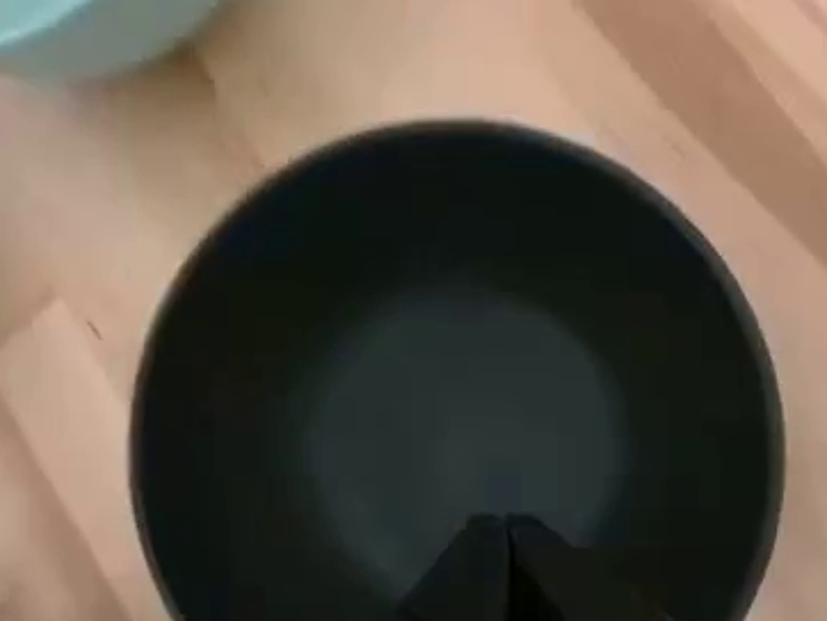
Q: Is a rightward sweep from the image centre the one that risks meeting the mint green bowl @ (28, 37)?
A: no
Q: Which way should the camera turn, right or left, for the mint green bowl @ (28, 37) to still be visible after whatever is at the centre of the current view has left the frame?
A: left
